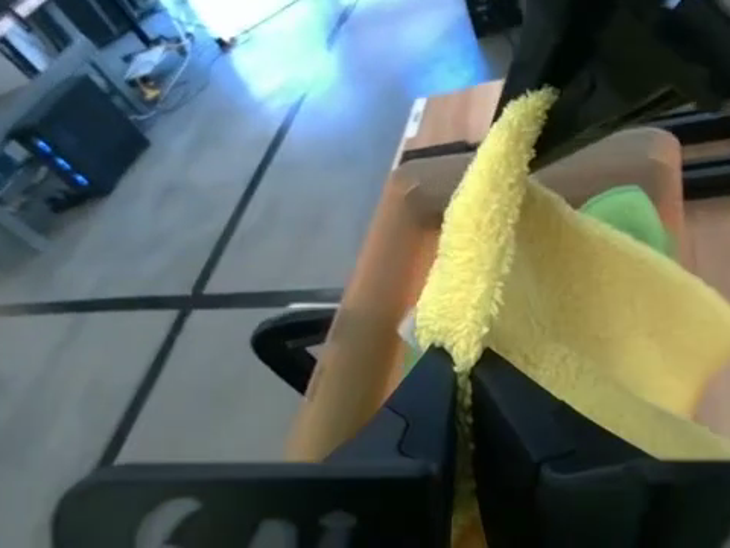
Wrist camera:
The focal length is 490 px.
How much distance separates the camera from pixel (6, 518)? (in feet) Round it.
about 5 ft

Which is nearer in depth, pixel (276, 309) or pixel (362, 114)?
pixel (276, 309)

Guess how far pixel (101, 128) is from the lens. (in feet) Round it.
about 9 ft

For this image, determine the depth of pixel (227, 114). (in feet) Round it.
about 10 ft

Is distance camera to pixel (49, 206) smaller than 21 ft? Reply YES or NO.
YES

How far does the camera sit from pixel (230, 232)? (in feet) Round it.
about 7 ft

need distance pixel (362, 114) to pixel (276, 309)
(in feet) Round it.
about 4 ft

